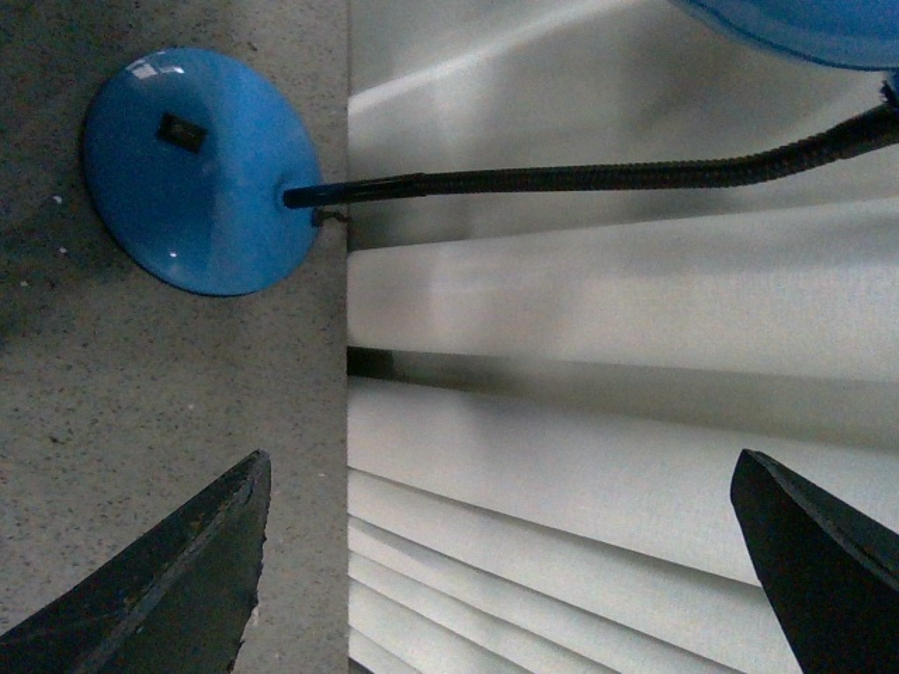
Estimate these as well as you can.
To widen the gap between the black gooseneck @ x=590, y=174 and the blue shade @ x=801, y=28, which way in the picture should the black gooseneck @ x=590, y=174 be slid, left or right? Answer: left
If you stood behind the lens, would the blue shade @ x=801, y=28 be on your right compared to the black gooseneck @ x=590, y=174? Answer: yes
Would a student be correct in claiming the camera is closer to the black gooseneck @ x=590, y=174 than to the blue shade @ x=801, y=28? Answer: no
